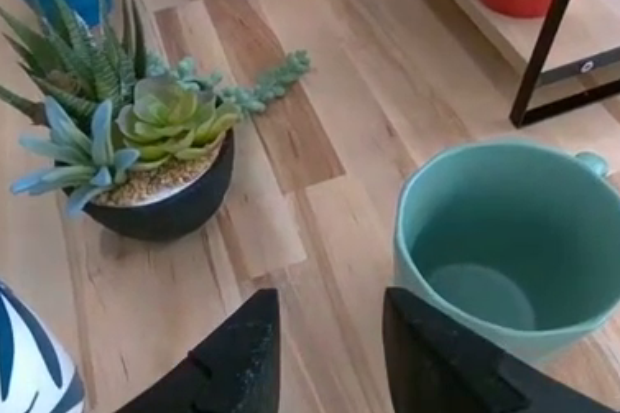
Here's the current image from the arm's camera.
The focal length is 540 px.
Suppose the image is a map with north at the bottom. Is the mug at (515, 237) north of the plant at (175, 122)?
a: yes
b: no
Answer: a
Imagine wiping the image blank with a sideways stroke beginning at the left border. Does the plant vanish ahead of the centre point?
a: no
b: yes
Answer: b
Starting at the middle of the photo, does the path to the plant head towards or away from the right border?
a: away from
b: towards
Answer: a
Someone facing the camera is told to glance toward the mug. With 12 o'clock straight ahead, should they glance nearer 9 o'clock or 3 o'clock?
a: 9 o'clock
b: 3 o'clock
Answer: a
